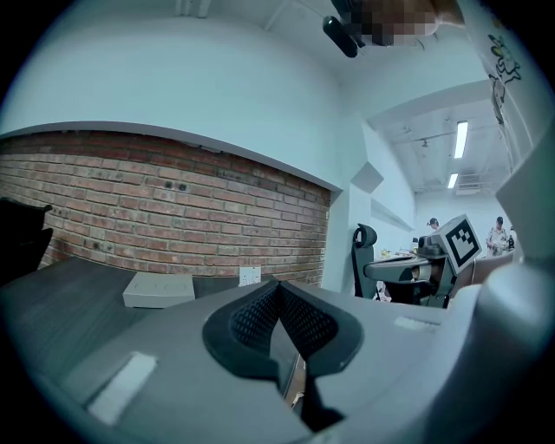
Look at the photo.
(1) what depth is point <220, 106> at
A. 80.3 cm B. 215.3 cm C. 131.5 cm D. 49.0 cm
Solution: D. 49.0 cm
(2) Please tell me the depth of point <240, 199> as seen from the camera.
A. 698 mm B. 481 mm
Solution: A. 698 mm
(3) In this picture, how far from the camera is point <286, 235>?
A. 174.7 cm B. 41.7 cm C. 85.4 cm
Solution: C. 85.4 cm
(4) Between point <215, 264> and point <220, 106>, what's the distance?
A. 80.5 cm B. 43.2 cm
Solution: A. 80.5 cm
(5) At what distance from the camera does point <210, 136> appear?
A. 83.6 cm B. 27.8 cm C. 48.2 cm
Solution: C. 48.2 cm
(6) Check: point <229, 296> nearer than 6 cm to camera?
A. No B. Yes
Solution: A. No
